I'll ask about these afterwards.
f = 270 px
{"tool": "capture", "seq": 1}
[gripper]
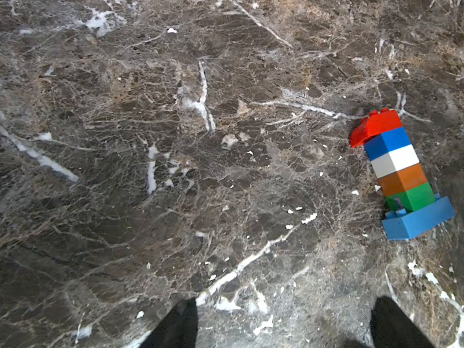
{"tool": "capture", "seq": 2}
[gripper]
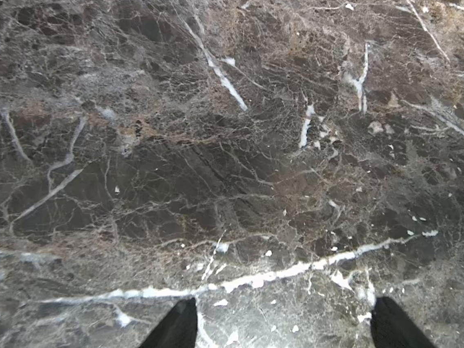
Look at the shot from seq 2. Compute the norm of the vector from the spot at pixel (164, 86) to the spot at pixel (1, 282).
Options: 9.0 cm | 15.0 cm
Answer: 15.0 cm
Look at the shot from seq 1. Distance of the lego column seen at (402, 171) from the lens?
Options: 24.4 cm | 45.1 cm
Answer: 24.4 cm
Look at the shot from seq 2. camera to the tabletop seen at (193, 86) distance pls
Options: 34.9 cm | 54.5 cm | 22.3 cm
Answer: 22.3 cm
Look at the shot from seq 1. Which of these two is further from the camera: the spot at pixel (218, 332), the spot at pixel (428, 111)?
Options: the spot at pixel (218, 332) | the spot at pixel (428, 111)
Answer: the spot at pixel (428, 111)
